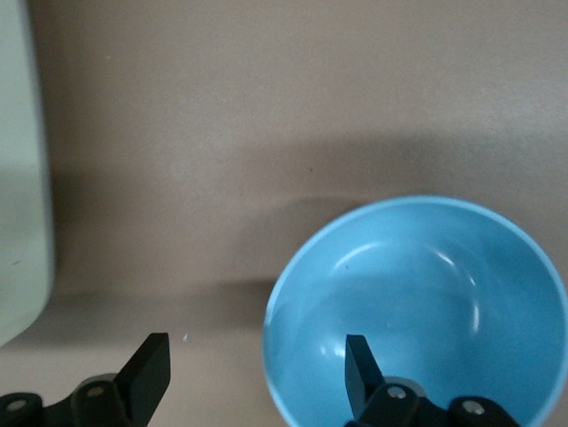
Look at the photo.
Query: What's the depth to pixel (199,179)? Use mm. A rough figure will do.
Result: 208mm
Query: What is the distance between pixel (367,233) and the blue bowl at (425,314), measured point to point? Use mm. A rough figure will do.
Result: 56mm
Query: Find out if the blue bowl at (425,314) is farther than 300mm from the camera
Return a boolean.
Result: False
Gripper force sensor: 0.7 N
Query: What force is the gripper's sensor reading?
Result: The gripper's force sensor reads 0.7 N.
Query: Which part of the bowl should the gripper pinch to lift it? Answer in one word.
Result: Rim
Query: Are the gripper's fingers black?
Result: Yes, they're black.
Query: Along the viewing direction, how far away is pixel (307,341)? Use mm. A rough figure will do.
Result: 201mm
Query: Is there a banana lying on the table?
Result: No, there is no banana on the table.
